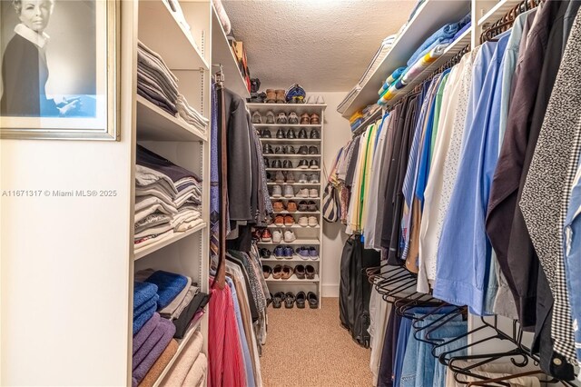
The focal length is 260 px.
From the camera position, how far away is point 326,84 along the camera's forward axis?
266cm

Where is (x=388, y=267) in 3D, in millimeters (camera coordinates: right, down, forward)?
(577, 437, 1548)

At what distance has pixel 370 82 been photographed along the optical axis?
183cm

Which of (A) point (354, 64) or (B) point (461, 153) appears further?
(A) point (354, 64)

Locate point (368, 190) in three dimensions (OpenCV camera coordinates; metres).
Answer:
(0.42, -0.02, 1.41)

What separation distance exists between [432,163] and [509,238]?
325mm

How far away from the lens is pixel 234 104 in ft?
4.19

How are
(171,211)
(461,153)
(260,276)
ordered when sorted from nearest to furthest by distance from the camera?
(461,153)
(171,211)
(260,276)

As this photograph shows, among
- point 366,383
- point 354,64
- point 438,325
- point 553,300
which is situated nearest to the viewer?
point 553,300

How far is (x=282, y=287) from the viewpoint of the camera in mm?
2725

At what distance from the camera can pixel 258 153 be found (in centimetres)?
162

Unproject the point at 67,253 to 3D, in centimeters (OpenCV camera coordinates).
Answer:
(-43, 12, 51)

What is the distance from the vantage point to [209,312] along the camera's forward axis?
112 cm

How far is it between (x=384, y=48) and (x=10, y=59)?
160cm

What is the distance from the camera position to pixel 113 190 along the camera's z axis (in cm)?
52

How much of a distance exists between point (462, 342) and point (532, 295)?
0.55m

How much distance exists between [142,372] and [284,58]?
2175 mm

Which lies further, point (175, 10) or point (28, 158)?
point (175, 10)

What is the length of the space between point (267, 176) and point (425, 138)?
1.91m

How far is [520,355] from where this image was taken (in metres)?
0.82

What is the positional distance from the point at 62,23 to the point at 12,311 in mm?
554

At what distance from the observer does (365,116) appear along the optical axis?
2162 millimetres

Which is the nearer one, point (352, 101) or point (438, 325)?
point (438, 325)
